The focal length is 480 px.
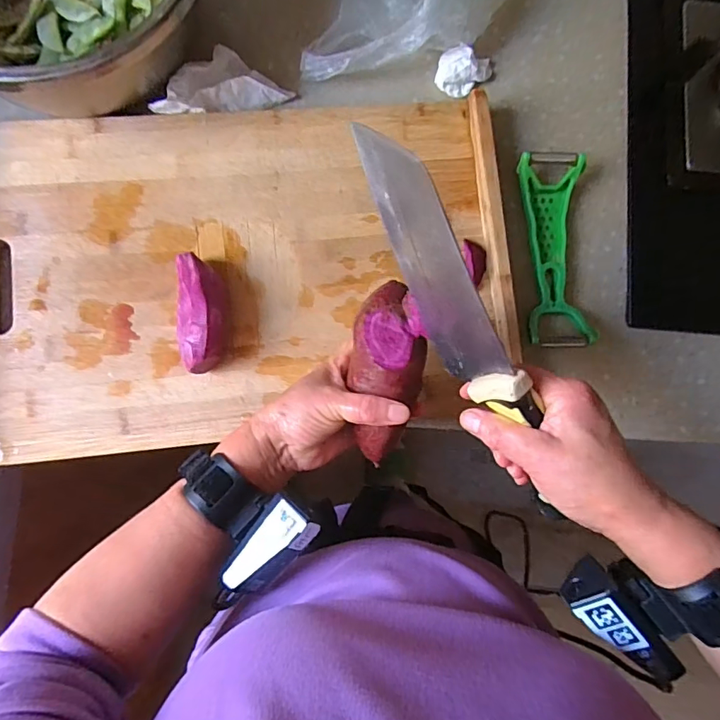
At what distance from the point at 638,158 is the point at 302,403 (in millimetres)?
438

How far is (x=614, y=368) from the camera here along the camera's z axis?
46.8 centimetres

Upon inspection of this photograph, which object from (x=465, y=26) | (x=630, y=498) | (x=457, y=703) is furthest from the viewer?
(x=465, y=26)

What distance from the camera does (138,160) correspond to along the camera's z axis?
0.433m

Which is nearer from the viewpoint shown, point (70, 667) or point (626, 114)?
point (70, 667)

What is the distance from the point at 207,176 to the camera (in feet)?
1.442

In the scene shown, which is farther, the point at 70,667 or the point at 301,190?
the point at 301,190

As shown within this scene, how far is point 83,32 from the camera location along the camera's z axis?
420mm

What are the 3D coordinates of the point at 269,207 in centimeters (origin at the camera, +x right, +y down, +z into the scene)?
(-8.4, -14.1, 44.5)

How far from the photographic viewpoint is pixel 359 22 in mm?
466

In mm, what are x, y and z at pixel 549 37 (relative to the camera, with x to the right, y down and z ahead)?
(199, -340, 505)

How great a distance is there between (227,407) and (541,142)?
406 mm

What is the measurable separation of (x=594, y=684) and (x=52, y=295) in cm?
46.9

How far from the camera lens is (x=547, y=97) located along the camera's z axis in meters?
0.500

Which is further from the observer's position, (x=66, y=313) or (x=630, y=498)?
(x=66, y=313)

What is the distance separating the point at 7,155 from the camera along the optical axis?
0.421 metres

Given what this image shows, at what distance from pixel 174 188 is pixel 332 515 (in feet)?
1.056

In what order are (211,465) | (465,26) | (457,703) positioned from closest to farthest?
(457,703) < (211,465) < (465,26)

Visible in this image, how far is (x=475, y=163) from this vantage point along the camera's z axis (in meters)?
0.454

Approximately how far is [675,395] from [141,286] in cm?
51.6

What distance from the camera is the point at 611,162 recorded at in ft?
1.608

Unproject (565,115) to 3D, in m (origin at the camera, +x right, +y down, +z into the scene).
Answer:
(0.213, -0.254, 0.499)

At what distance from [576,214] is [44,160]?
501mm
